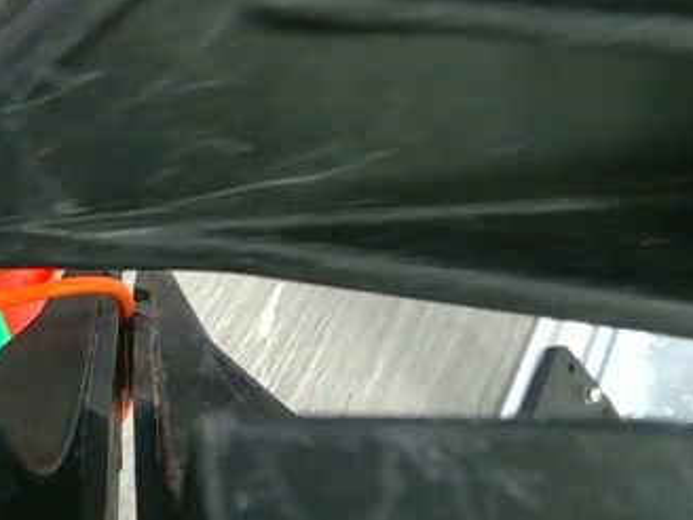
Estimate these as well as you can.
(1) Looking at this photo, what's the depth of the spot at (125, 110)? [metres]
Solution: Around 0.069 m.
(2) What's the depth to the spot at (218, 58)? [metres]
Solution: Around 0.068 m.
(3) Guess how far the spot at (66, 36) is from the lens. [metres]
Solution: Around 0.064 m.
